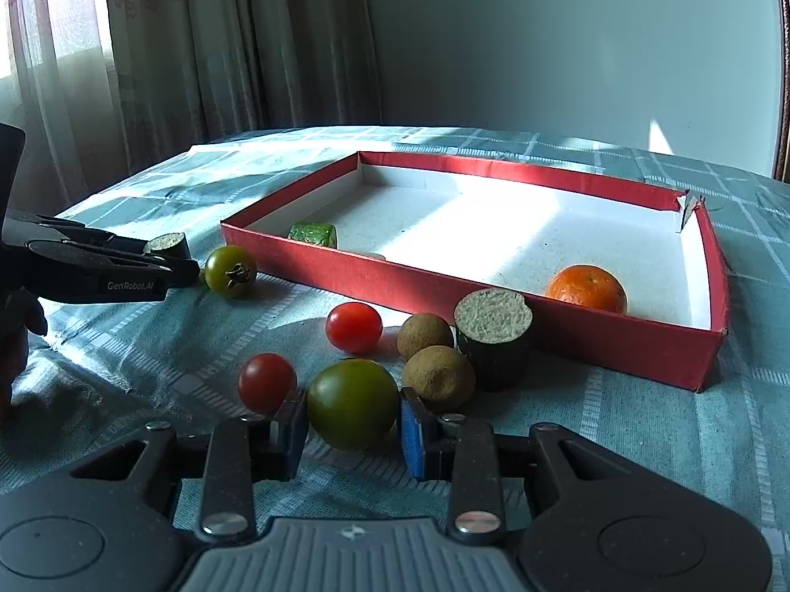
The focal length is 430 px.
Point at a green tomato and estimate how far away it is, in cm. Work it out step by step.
Location: (351, 405)
Opposite edges: (353, 358), (353, 449)
Span in pixels = 449 − 358 = 91 px
Actual span ≈ 2.9 cm
Depth = focal length × actual span / span in pixels = 430 × 2.9 / 91 = 13.7 cm
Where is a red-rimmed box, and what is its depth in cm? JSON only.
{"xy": [453, 226], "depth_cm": 31.6}
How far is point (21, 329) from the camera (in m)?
0.181
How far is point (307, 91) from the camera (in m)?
1.170
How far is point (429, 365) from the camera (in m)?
0.168
